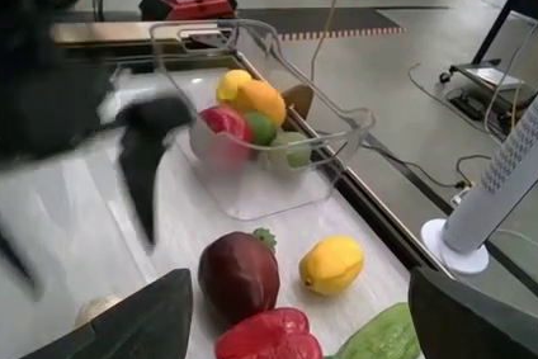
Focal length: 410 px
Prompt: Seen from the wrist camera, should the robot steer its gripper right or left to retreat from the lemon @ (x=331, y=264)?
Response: left

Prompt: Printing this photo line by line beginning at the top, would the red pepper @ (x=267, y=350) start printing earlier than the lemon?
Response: no

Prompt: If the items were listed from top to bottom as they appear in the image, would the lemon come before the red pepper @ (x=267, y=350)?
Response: yes

